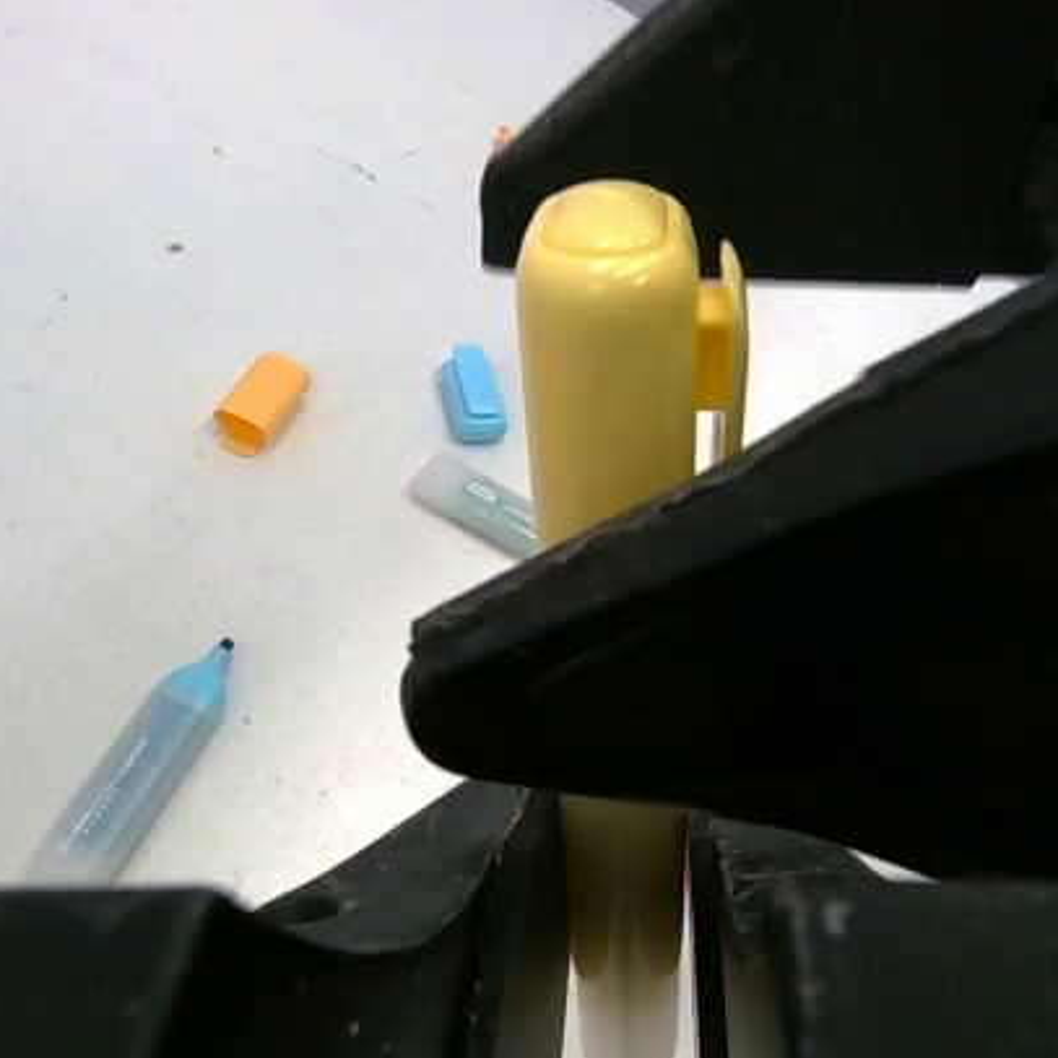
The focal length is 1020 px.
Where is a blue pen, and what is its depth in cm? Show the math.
Position in the image: (94, 840)
Edges: (113, 749), (175, 792)
Apparent size = √((175 − 113)² + (792 − 749)²) = 75 px
Physical size ≈ 2.4 cm
Distance = focal length × physical size / apparent size = 1020 × 2.4 / 75 = 32.6 cm
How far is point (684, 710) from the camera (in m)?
0.069
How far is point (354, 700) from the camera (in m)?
0.383
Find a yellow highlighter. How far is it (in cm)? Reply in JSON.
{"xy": [630, 347], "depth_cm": 7.6}
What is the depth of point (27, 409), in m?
0.399
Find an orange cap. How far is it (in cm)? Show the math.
Position in the image: (261, 404)
Edges: (226, 447), (294, 362)
Apparent size = √((294 − 226)² + (447 − 362)²) = 109 px
Physical size ≈ 4.6 cm
Distance = focal length × physical size / apparent size = 1020 × 4.6 / 109 = 43.0 cm
